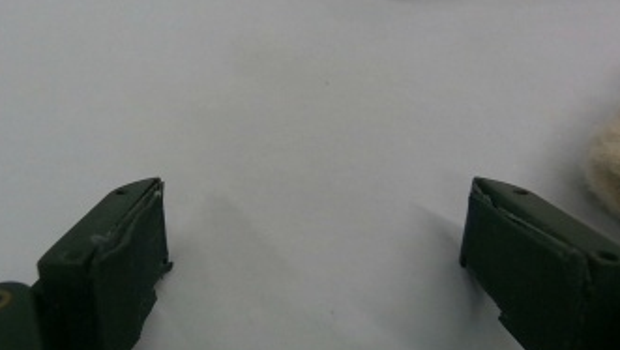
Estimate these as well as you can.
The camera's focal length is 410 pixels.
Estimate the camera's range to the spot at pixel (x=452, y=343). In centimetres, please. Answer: roughly 9.9 cm
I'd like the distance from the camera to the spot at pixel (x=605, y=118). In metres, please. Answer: roughly 0.138 m
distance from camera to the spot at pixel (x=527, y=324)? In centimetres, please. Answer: roughly 7.4 cm
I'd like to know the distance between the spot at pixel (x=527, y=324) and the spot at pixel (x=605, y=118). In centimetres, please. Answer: roughly 9.6 cm
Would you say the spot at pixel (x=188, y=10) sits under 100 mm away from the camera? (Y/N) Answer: N
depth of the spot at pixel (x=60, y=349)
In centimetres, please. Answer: roughly 6.1 cm
